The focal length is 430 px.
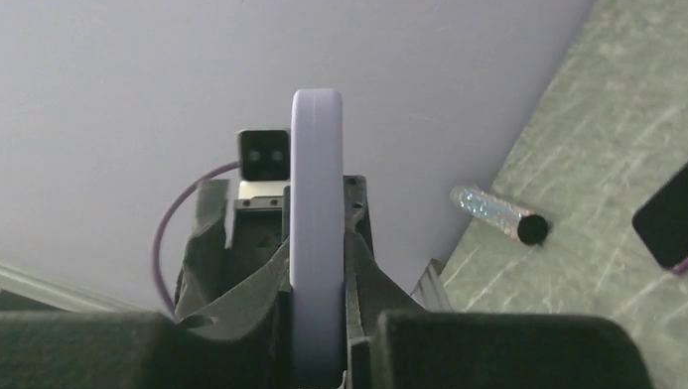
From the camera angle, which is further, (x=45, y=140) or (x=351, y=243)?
(x=45, y=140)

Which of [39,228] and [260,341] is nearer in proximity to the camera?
[260,341]

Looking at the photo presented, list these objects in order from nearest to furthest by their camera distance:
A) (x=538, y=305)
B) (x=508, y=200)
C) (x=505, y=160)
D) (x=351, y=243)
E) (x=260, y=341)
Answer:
(x=260, y=341) → (x=351, y=243) → (x=538, y=305) → (x=508, y=200) → (x=505, y=160)

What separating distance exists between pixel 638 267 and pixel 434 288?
0.376 metres

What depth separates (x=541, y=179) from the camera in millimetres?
545

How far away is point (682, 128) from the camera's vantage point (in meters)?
0.371

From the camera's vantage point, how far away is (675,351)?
0.305m

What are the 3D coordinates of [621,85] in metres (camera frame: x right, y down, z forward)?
(0.307, -0.120, 0.467)

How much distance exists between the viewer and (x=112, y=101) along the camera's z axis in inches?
25.90

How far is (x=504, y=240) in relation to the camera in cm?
57.1

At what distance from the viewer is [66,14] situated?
0.616 meters

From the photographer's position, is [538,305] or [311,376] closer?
[311,376]

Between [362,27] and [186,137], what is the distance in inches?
12.69

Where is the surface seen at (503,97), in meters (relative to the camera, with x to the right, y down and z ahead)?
(0.249, -0.151, 0.666)

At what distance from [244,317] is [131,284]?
785 mm

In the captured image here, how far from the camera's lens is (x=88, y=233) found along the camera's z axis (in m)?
0.728

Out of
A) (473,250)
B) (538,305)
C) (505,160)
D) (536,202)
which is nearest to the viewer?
(538,305)

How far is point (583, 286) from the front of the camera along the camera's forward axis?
1.345ft

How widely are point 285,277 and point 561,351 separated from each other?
0.075 meters

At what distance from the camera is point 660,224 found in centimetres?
34.6

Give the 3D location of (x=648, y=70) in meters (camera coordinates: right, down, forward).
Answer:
(0.315, -0.128, 0.436)

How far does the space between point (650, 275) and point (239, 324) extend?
38.6 cm

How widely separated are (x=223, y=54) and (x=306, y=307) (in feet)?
2.018
